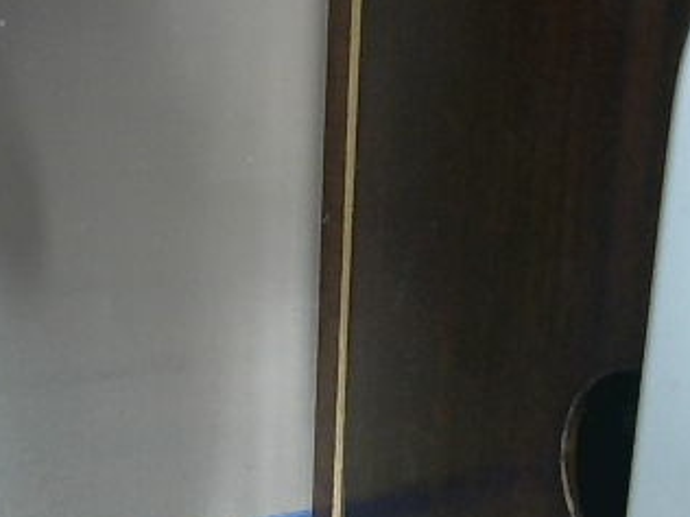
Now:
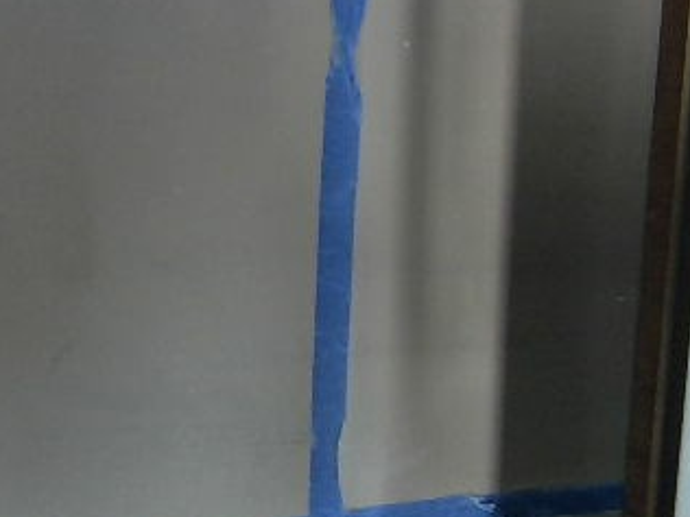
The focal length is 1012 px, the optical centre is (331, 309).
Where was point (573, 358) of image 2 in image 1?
[241, 382]
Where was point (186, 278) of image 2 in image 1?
out of view
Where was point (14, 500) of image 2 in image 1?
out of view
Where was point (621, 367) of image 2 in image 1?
[300, 388]
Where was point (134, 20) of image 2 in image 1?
out of view
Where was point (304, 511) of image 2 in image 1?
out of view
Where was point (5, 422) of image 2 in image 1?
out of view
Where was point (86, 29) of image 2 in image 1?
out of view
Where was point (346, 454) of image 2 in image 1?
out of view
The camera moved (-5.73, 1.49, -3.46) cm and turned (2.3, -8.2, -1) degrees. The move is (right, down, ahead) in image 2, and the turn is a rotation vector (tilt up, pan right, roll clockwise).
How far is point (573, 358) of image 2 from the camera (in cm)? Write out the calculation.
Same point in image 1: (241, 382)
Lens distortion: small
Without the rotation = (241, 382) rotated by (-2.3, 8.2, 1) degrees = (384, 422)
Shift in x = 384 - 573 = -189 px
Pixels from centre = 384 - 331 = 53 px
Depth = (focal length * move right - pixels from centre * move ahead) / shift = (1012 * (-5.73) - 53 * (-3.46)) / (-189) = (-5798.76 - (-183.38)) / (-189) = -5615.38 / (-189) = 29.7 cm
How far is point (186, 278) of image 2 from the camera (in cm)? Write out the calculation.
Same point in image 1: out of view, so can't triangulate
Depth by eye: about 25.3 cm
